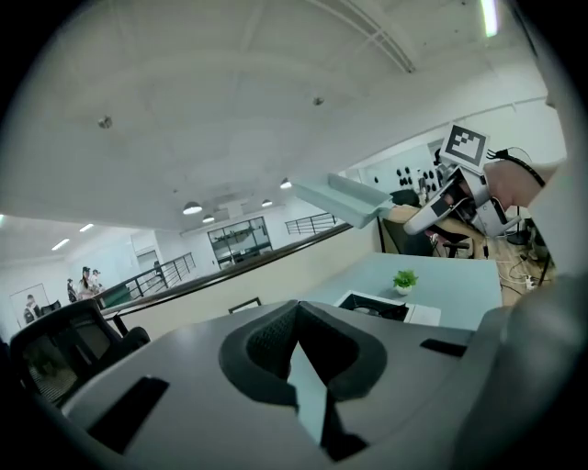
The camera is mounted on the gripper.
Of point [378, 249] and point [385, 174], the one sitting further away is point [385, 174].
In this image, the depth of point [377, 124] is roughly 2.51 metres.
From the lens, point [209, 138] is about 2.50 metres away.
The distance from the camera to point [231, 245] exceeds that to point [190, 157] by 3.91 metres.
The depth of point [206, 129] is 2.22 metres.
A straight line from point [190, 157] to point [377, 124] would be 4.67 metres long.
